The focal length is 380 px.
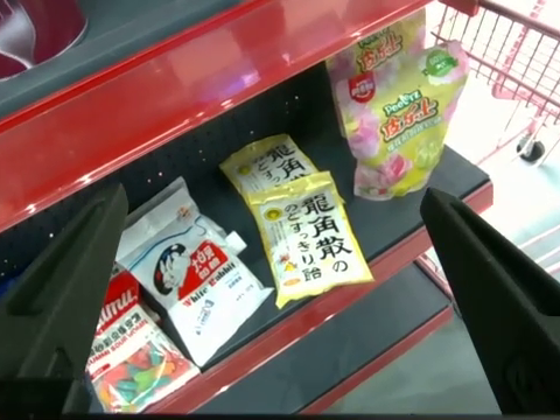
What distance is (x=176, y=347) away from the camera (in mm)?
505

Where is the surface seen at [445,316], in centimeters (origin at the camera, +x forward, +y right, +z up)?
(89.4, 36.6, -24.0)

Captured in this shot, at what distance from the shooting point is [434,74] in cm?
50.4

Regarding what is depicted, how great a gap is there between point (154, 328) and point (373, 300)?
1.880 feet

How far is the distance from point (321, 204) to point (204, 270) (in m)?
0.198

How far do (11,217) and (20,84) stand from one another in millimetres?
57

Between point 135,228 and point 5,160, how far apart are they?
406mm

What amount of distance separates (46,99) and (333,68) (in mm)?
507

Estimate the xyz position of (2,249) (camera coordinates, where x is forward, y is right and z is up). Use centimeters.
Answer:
(53.5, -41.0, -5.8)

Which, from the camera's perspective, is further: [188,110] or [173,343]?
[173,343]

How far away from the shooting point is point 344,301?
551mm

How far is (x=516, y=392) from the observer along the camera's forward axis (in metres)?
0.090

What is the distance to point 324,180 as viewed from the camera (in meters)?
0.614

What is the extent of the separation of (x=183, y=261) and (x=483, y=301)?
0.469 meters

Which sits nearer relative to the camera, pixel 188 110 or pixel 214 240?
pixel 188 110

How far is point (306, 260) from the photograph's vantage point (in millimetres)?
535

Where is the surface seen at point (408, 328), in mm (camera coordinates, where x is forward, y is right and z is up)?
(875, 281, -262)

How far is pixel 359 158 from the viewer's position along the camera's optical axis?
551 millimetres

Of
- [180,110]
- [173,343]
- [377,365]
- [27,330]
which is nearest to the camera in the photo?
[27,330]

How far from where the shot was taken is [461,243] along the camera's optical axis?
0.359 feet

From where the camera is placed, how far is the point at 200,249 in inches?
21.05

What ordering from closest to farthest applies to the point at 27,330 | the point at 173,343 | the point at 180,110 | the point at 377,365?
the point at 27,330
the point at 180,110
the point at 173,343
the point at 377,365

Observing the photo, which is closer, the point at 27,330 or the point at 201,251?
the point at 27,330
